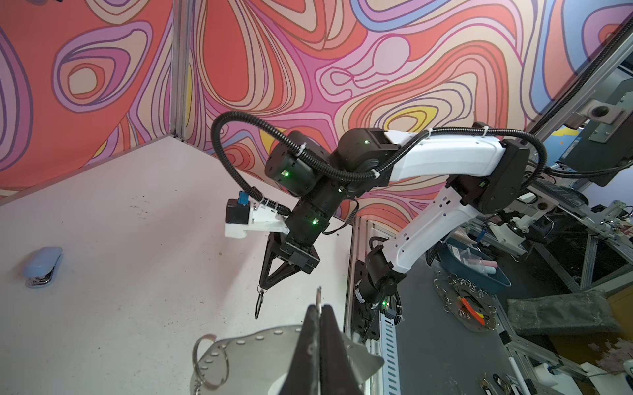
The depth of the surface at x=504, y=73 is 557 mm.
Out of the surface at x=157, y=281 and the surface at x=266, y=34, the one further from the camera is the surface at x=266, y=34.
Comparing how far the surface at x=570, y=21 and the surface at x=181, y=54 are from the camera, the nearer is the surface at x=570, y=21.
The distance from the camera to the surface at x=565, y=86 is 547 mm.
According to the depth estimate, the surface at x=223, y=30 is 642 mm from the camera.
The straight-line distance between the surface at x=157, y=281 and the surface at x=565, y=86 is 1015 mm.
